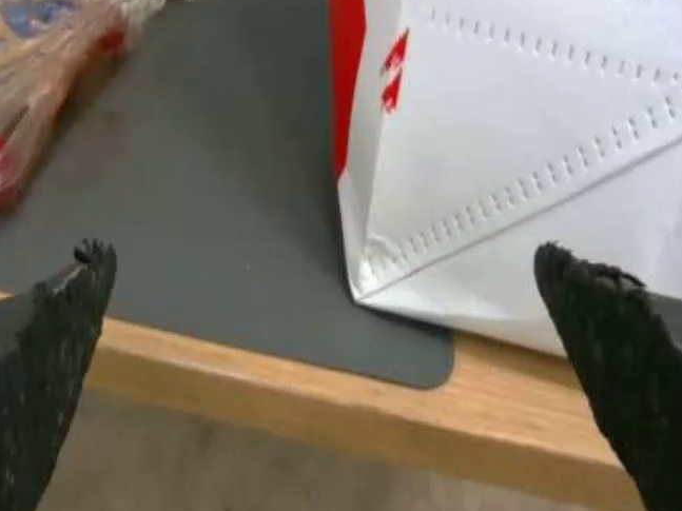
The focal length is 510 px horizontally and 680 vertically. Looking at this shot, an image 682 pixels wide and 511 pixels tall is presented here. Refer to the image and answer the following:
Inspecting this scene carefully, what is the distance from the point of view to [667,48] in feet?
0.55

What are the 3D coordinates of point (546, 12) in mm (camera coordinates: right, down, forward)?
(65, -59, 173)

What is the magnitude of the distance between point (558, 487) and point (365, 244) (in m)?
0.11

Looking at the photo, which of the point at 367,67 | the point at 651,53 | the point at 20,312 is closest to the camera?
the point at 20,312

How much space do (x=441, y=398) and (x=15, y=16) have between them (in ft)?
0.95

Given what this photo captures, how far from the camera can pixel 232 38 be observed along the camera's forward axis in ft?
1.31

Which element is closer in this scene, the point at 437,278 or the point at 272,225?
the point at 437,278

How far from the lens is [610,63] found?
173 mm

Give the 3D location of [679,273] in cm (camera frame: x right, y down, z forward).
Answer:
(12.0, 0.5, 19.7)

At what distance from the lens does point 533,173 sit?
19.5cm

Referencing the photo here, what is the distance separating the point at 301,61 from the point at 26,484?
34.1 cm

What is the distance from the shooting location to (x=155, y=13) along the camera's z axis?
16.03 inches

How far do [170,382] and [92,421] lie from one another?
0.95 metres

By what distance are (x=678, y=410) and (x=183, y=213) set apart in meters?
0.22

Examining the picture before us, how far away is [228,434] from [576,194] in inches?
38.38

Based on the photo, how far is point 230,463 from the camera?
1023mm

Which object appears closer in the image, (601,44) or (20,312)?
(20,312)

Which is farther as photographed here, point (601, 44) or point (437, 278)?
point (437, 278)

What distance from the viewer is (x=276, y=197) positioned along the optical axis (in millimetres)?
276

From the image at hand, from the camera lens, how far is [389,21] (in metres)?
0.19

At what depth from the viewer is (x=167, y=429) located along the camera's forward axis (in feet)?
3.42

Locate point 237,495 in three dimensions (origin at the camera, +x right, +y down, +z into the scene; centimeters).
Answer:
(-20.3, 35.2, 98.0)

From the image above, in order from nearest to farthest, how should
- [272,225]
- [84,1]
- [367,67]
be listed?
[367,67] → [272,225] → [84,1]
